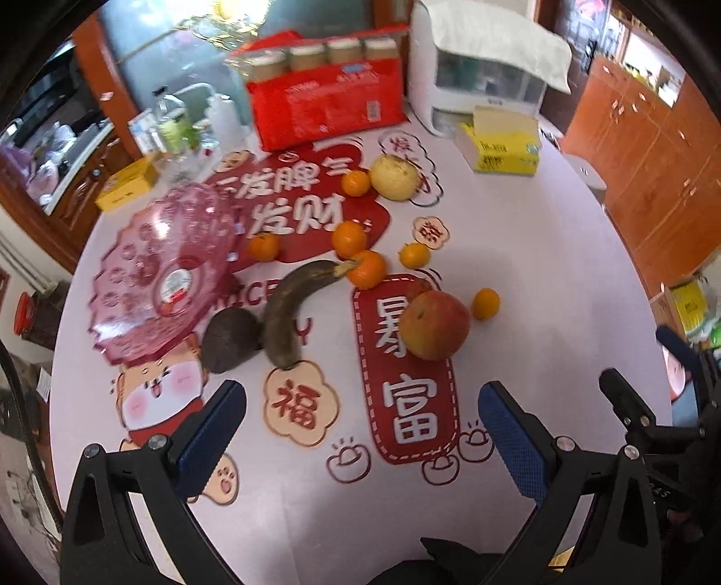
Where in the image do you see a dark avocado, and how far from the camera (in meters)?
(230, 335), 0.254 meters

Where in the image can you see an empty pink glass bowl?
(164,275)

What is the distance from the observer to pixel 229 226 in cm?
31.0

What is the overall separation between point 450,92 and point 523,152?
162 millimetres

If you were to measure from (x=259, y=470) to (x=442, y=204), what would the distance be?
416 mm

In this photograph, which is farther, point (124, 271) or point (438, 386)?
point (124, 271)

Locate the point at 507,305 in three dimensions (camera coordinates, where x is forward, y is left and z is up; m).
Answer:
(0.306, -0.182, 0.000)

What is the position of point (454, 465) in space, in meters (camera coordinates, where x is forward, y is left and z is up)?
(0.235, -0.097, -0.162)

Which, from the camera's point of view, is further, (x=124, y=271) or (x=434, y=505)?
(x=124, y=271)

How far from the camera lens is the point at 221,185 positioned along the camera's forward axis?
16.70 inches

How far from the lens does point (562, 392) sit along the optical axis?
255 mm

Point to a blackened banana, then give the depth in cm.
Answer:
(292, 311), 29.6 cm

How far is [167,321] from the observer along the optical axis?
310 millimetres

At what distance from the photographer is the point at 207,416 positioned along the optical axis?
79 mm

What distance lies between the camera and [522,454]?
69 millimetres

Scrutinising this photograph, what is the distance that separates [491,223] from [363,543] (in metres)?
0.436

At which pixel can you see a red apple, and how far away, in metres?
(434, 325), 0.243 metres

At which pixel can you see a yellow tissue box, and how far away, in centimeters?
(500, 143), 36.6 centimeters

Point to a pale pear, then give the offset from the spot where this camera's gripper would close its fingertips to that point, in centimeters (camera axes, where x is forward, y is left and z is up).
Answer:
[396, 177], offset (20.5, -4.9, 20.3)

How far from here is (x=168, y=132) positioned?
0.404 meters

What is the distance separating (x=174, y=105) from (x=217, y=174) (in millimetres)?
226

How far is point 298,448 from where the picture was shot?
0.250m

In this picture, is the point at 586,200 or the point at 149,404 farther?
the point at 586,200
